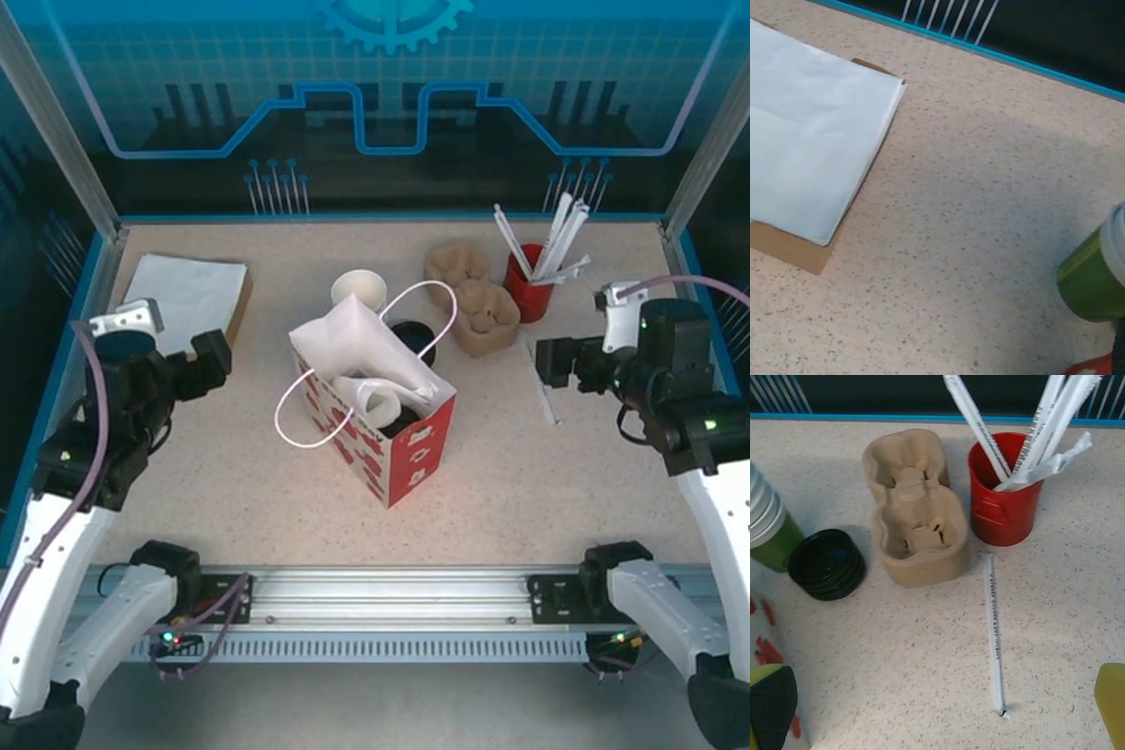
<question>What is the Euclidean distance from the gripper fingertips to the napkin box at (x=750, y=120)? Measure in cm. Format: JSON</question>
<answer>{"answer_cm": 32.3}</answer>
